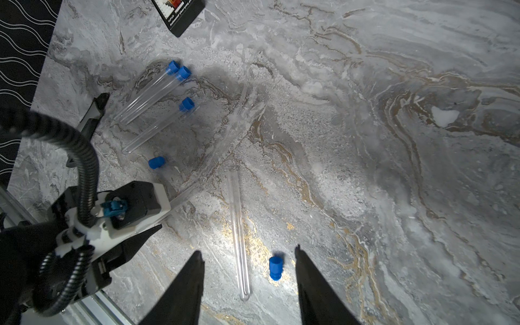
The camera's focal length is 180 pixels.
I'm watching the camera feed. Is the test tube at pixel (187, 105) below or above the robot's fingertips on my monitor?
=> above
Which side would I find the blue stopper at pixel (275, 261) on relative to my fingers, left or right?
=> right
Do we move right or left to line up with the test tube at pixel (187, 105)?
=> left
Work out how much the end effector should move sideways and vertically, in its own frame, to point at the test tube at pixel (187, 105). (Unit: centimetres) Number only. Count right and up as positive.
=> (-10.2, +3.2)
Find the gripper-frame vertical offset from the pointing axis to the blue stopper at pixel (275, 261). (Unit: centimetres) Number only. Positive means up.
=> -10.6
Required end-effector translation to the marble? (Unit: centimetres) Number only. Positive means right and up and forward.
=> (+7.8, +6.2, +17.7)
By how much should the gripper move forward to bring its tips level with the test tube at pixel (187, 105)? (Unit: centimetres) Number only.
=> 22.0
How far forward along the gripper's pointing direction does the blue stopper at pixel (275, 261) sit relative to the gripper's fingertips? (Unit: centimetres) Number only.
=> 7.8
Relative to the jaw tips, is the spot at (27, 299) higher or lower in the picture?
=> lower
